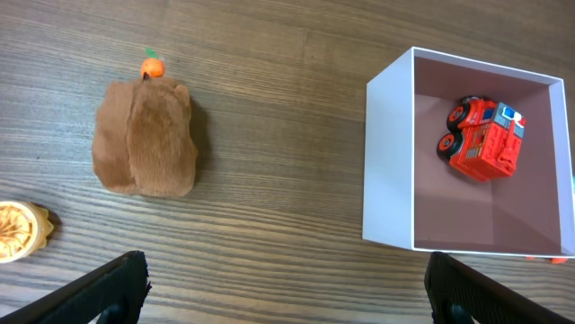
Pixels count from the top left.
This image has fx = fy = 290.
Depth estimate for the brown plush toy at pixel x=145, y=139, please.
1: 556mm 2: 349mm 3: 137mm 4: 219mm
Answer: 4
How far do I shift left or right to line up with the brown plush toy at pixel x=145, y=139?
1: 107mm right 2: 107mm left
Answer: 2
